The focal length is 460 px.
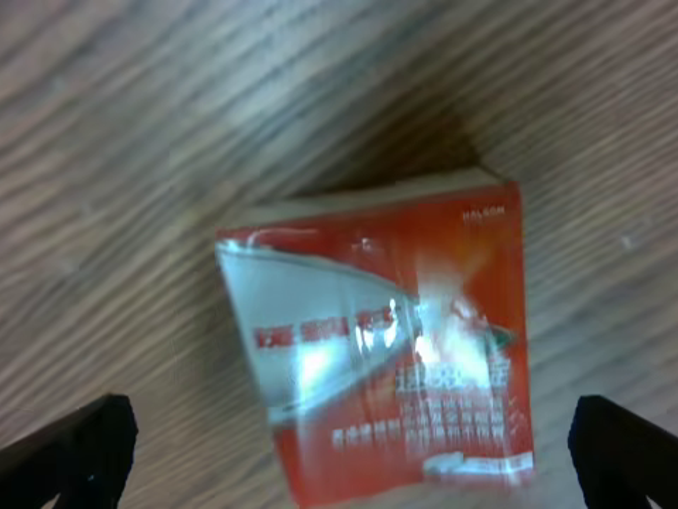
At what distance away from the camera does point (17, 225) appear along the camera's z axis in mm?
138

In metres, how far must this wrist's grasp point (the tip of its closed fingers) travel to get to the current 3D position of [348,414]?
0.03

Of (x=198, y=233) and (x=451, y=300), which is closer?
(x=451, y=300)

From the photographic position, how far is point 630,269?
0.14 m

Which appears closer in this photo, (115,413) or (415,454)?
(115,413)

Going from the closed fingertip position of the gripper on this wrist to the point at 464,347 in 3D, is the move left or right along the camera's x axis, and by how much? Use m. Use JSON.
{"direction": "right", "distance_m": 0.030}

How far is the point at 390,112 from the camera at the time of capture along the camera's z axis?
0.12 meters

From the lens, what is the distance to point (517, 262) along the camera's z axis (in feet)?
0.34

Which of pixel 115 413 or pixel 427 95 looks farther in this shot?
pixel 427 95

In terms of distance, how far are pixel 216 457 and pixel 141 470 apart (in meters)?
0.03

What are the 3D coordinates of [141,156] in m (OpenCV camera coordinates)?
(-0.055, -0.028, 0.129)

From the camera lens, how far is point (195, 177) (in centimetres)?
13.0

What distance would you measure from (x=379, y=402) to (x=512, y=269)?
0.05 m

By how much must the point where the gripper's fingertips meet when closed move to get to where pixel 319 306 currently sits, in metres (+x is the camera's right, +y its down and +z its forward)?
(-0.006, -0.022, 0.015)

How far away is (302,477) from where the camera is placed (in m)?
0.13

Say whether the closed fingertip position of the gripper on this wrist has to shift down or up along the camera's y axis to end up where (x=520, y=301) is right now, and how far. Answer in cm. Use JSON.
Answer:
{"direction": "up", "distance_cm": 2.3}

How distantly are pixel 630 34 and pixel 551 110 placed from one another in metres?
0.03

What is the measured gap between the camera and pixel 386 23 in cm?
11.4

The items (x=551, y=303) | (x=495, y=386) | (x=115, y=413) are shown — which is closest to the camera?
(x=115, y=413)

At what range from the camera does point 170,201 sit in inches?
5.24

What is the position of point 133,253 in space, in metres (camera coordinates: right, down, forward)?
(-0.062, 0.000, 0.140)

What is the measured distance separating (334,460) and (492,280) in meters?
0.07

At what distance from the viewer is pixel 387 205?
104mm

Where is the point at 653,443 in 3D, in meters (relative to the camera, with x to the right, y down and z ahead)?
(0.048, 0.029, 0.069)

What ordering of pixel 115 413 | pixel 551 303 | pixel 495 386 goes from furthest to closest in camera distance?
pixel 551 303 > pixel 495 386 > pixel 115 413

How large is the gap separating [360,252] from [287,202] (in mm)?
35

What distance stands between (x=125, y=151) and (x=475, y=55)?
9.8cm
